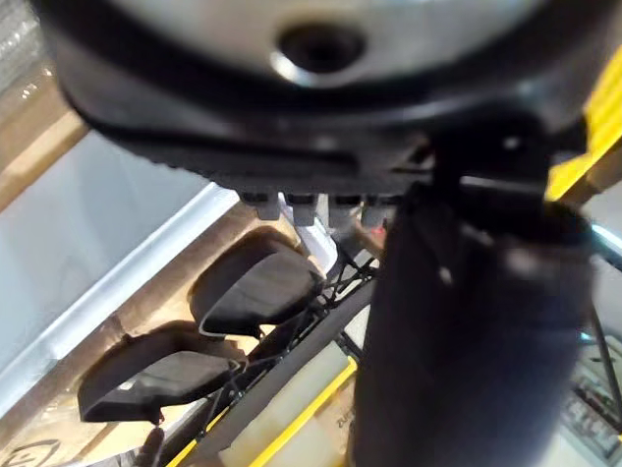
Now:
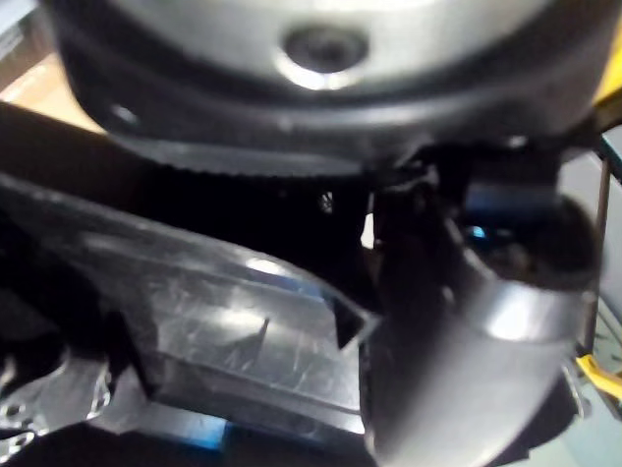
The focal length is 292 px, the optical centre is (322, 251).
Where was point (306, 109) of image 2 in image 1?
moved
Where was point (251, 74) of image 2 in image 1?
moved
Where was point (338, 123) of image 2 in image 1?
moved
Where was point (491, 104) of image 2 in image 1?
on the gripper
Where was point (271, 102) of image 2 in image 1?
moved
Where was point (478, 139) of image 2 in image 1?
on the gripper
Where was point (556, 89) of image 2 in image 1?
on the gripper
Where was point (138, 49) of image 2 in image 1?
on the gripper
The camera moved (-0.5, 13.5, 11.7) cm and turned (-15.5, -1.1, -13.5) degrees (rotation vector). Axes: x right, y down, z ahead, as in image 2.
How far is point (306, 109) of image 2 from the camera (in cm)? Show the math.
In image 1: it moved, so can't triangulate
Depth by eye ≈ 4.4 cm
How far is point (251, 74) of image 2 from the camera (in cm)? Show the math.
In image 1: it moved, so can't triangulate
Depth by eye ≈ 4.2 cm
